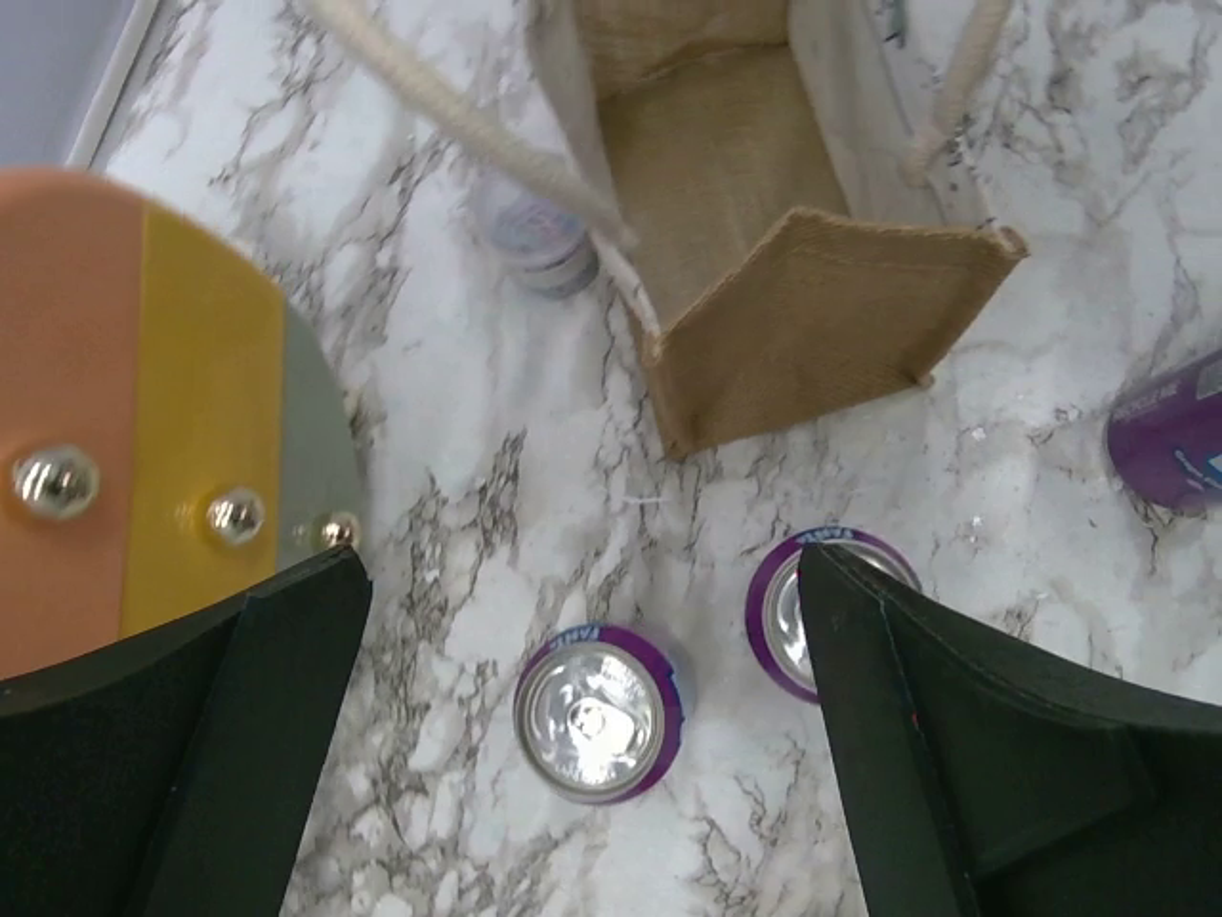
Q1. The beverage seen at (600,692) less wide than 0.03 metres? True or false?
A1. False

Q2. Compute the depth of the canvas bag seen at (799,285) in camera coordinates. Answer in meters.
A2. 0.268 metres or so.

